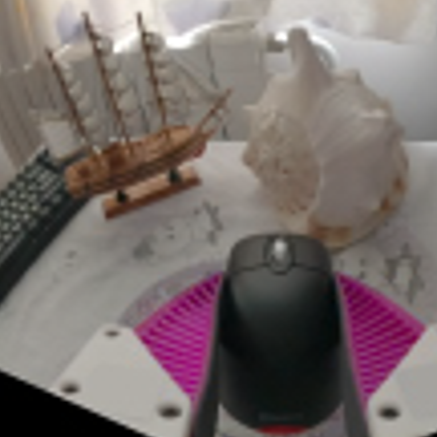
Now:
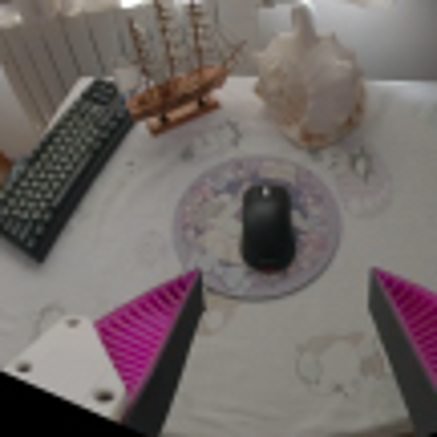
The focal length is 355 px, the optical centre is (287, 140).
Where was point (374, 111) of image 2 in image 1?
[420, 186]
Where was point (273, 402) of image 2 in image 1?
out of view
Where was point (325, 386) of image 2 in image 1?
out of view
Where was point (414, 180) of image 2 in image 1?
out of view
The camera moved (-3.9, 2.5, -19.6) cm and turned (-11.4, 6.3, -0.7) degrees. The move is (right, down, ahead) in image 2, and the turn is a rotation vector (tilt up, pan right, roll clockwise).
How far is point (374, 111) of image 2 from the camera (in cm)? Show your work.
Match in image 1: (420, 186)
Lens distortion: too large to triangulate
Depth ~ 62.2 cm
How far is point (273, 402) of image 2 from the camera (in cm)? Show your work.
Match in image 1: out of view, so can't triangulate
Depth ~ 30.4 cm
